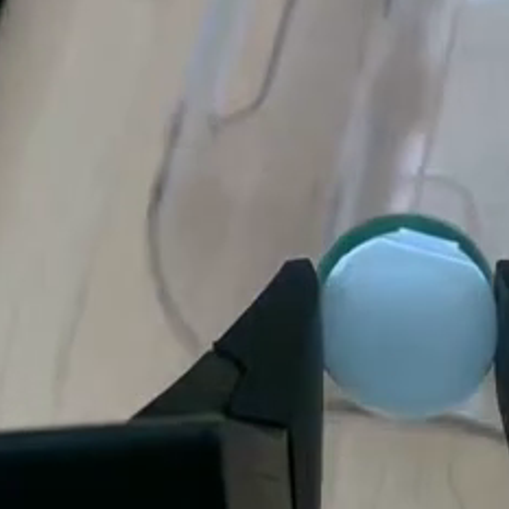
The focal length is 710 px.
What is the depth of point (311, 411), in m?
0.06
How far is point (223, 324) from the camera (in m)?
0.22
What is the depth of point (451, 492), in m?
0.21
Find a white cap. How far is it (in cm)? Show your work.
Location: (403, 320)
Edge pixels: (401, 214), (416, 419)
Size in pixels = √((416 − 401)² + (419 − 214)²) = 206 px
True size ≈ 2.8 cm
Depth = focal length × true size / size in pixels = 710 × 2.8 / 206 = 9.7 cm
